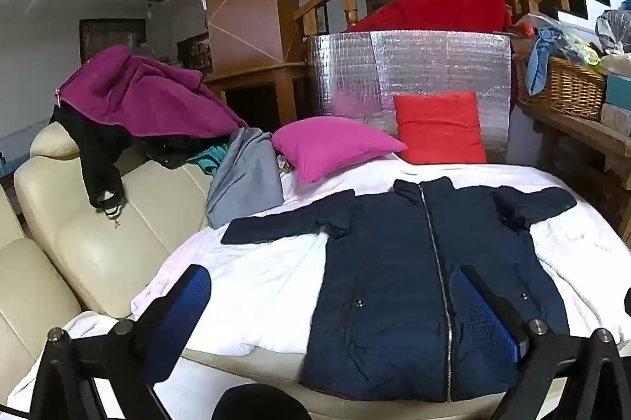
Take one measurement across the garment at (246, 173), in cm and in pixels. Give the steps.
Physical span ≈ 23.8 cm
Edge pixels: (212, 181), (278, 167)
Span in pixels = √((278 - 212)² + (181 - 167)²) = 67 px
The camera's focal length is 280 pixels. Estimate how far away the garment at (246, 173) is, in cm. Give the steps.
Depth = focal length × physical span / span in pixels = 280 × 23.8 / 67 = 99.5 cm
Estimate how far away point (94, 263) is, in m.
0.477
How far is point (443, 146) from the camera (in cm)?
114.1
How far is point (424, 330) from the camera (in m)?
0.395
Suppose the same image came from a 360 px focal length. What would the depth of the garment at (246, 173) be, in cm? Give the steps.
Depth = focal length × physical span / span in pixels = 360 × 23.8 / 67 = 127.9 cm
